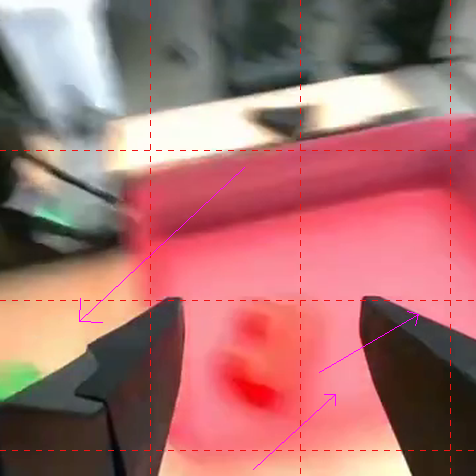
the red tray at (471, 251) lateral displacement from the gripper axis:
right by 6.4 in
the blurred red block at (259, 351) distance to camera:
9.6 in
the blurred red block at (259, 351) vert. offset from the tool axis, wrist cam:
down by 3.5 in
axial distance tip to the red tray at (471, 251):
7.5 in
